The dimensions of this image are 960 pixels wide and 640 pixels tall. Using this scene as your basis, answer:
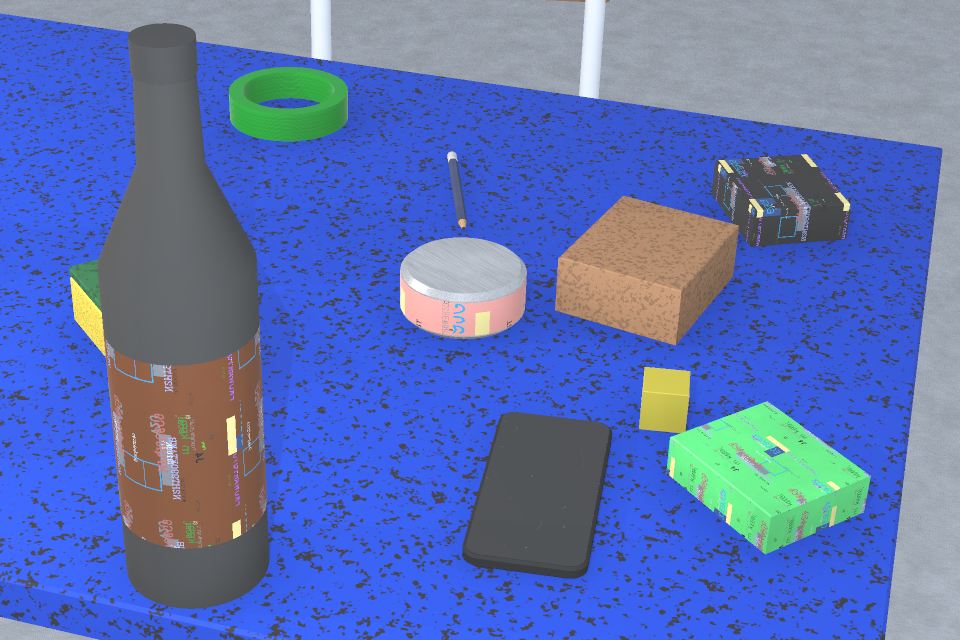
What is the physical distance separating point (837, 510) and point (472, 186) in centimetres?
46.5

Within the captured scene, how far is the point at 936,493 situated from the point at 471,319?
1.616m

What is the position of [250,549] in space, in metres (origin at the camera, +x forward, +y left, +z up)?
(0.876, 0.119, -0.119)

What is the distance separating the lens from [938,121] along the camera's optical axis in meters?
3.721

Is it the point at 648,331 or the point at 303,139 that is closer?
the point at 648,331

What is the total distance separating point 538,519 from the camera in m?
0.935

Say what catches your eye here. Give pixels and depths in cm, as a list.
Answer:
- bottle [183, 350]: 79.3 cm
- block [664, 400]: 101.5 cm

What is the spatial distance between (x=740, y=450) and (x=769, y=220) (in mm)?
305

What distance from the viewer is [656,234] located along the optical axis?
45.55 inches

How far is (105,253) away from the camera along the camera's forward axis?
795 mm

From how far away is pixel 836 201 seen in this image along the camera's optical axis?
1.236 meters

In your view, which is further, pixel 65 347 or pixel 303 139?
pixel 303 139

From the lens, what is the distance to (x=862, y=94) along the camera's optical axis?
3838 millimetres

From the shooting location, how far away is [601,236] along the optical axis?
1152 mm

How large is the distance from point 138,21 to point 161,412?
3427 millimetres

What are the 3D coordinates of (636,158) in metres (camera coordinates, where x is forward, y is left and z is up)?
(1.358, -0.126, 0.130)

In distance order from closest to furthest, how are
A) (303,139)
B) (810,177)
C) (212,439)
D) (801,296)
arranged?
1. (212,439)
2. (801,296)
3. (810,177)
4. (303,139)

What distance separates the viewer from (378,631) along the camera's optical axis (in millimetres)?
864
